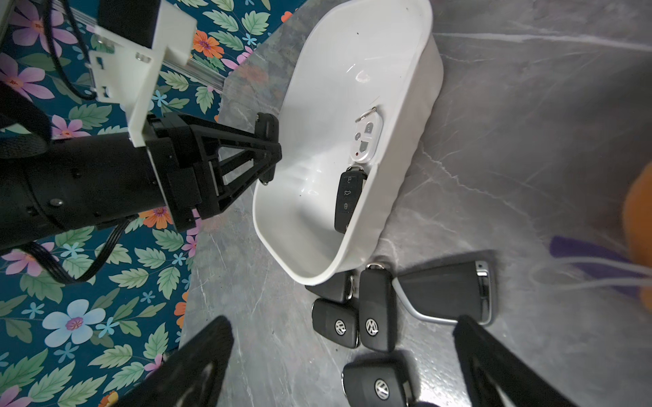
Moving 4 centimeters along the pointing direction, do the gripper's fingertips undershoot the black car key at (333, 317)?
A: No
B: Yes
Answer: B
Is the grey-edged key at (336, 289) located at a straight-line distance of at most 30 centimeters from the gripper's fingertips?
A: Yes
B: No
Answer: A
